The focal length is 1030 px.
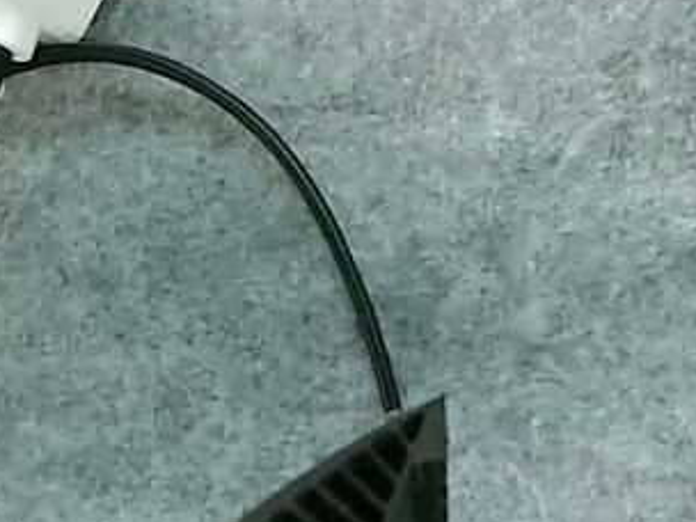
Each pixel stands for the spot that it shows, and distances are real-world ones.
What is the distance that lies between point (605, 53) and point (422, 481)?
10.6 cm

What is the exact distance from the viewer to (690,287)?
0.181m

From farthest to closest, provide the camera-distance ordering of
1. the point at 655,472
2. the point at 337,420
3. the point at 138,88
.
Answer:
the point at 138,88 > the point at 337,420 > the point at 655,472

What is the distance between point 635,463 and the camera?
17.9 centimetres

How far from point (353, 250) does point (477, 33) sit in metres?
0.049

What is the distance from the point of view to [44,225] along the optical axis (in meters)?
0.230

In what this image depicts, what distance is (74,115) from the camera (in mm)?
232

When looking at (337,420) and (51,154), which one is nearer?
(337,420)

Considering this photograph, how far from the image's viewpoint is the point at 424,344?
19.7 centimetres

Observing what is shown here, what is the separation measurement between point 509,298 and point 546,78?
1.71 inches

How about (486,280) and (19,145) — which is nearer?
(486,280)

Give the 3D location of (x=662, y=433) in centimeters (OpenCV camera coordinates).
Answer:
(5.6, 3.1, 17.8)

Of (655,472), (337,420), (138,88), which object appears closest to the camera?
(655,472)

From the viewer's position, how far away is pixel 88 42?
223 millimetres

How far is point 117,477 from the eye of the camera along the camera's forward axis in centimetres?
21.4

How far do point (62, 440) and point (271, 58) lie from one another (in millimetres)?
88

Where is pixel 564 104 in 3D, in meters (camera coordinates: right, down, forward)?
(0.041, -0.030, 0.195)

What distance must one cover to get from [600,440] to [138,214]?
106 mm

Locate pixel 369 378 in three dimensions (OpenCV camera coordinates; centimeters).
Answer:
(0.4, 2.3, 19.9)

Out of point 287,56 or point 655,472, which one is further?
point 287,56

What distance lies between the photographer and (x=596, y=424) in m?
0.182

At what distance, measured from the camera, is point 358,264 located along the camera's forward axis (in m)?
0.204

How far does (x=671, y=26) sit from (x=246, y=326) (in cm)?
10.1
